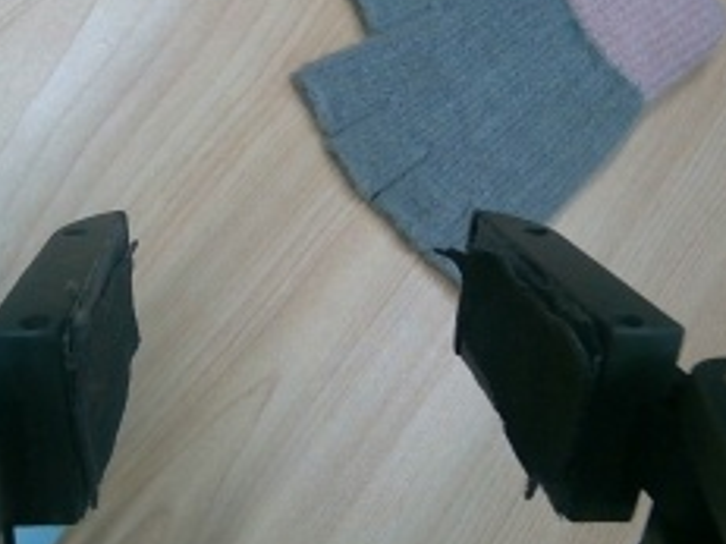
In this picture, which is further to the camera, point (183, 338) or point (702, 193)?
point (702, 193)

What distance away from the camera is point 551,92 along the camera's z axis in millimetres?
255

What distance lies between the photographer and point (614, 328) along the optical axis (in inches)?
3.14

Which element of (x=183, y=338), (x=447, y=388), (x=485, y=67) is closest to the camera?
(x=183, y=338)

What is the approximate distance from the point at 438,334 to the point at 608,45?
13.0 cm

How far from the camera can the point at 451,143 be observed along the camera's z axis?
0.774 feet

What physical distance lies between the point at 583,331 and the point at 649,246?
0.188 m

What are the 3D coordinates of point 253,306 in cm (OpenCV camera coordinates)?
(-3.4, 1.1, 20.7)

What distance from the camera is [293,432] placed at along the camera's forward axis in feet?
0.665

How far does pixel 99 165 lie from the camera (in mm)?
201

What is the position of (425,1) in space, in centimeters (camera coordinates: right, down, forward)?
(2.1, -9.5, 24.7)

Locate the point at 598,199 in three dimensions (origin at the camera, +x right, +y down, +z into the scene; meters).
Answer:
(0.080, -0.025, 0.254)

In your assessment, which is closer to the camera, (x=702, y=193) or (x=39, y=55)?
(x=39, y=55)

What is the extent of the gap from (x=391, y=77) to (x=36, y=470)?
18.9 cm

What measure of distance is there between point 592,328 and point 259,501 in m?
0.140

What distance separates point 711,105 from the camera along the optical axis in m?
0.279

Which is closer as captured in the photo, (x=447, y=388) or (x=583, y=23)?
(x=447, y=388)

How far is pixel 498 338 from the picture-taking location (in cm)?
10.3

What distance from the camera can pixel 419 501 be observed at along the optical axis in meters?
0.211

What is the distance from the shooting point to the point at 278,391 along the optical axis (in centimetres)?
20.4

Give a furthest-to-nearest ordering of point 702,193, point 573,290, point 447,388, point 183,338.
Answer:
point 702,193 → point 447,388 → point 183,338 → point 573,290

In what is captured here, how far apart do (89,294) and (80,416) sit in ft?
0.051

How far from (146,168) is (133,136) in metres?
0.011
